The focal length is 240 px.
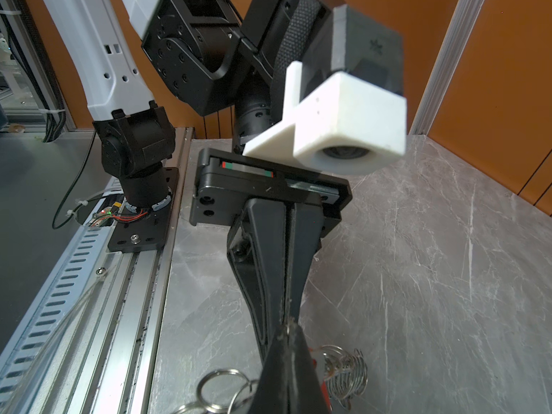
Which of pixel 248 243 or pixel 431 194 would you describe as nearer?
pixel 248 243

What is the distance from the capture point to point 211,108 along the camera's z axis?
20.3 cm

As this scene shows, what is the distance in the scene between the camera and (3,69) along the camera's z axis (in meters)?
0.70

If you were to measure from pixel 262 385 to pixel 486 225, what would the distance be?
0.53 m

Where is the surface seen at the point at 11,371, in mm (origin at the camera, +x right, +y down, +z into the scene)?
(-239, 140, 237)

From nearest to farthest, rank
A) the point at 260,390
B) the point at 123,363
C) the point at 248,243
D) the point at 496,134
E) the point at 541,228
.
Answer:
the point at 260,390 < the point at 248,243 < the point at 123,363 < the point at 541,228 < the point at 496,134

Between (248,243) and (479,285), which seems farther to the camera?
(479,285)

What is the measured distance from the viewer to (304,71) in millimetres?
90

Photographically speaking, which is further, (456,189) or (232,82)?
(456,189)

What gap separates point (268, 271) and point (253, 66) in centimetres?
15.2

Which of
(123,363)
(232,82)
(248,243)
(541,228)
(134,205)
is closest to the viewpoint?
(248,243)

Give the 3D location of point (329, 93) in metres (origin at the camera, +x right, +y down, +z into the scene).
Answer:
(0.016, -0.032, 0.071)

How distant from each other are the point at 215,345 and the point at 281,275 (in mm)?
178

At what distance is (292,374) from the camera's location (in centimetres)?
7.0

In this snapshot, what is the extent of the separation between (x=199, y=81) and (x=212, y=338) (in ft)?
0.77

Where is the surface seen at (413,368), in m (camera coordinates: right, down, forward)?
(0.143, 0.156, 0.248)

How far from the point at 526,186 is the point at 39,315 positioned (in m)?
0.88

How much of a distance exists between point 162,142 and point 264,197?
0.26 meters

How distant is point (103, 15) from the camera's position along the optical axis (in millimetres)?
262

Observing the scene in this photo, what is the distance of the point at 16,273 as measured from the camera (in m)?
0.31

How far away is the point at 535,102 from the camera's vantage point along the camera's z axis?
491 millimetres

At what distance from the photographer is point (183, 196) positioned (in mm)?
442

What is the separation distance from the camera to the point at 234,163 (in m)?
0.14
